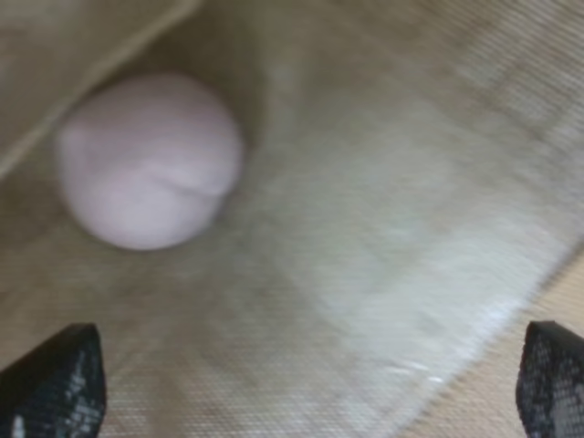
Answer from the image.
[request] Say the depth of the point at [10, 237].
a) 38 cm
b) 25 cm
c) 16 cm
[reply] b
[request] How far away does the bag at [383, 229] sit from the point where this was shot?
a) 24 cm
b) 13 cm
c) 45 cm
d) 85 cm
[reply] a
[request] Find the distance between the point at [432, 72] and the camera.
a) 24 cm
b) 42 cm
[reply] a
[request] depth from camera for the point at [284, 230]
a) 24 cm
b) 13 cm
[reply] a
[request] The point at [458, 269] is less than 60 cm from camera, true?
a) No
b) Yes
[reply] b
